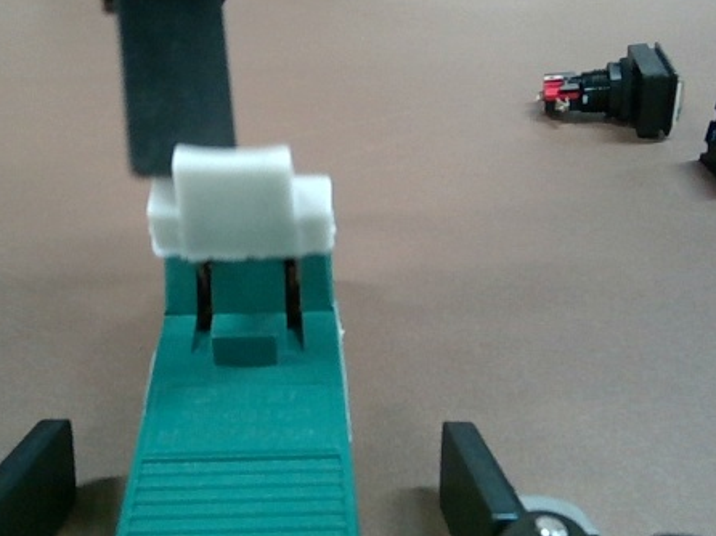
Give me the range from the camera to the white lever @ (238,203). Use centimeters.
13.1 cm
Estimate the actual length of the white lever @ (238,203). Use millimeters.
42 mm
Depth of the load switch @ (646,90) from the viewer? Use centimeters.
29.4 cm
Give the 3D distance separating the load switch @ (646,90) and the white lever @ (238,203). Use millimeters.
248 mm
